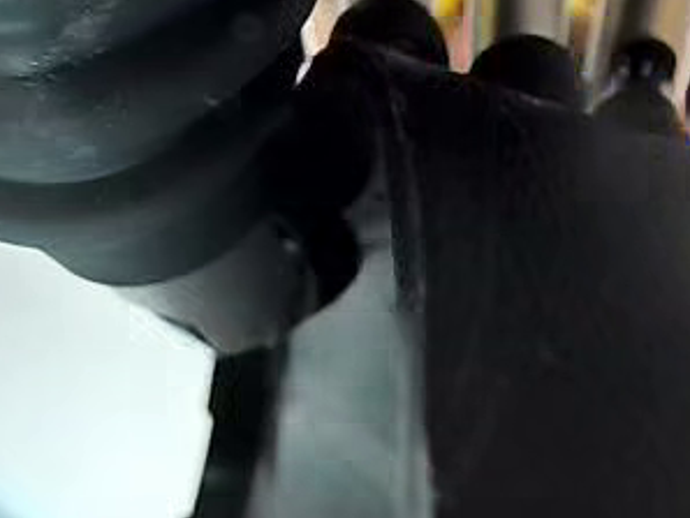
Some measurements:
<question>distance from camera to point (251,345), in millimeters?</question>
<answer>Estimated at 83 mm.</answer>
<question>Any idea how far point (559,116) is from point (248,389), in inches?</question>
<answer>My estimate is 1.8 in.</answer>
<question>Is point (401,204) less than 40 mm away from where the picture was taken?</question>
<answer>no</answer>
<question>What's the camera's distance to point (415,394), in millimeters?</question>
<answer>51 mm.</answer>
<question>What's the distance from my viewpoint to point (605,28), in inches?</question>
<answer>Around 4.8 in.</answer>
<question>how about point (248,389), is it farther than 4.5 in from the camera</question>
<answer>no</answer>
